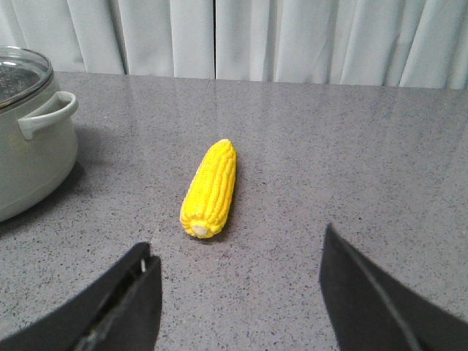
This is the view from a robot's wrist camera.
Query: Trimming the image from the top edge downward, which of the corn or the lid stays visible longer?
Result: the corn
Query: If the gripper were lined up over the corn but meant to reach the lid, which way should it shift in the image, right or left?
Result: left
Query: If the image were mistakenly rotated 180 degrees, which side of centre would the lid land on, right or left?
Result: right
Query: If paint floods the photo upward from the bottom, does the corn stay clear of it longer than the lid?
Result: no
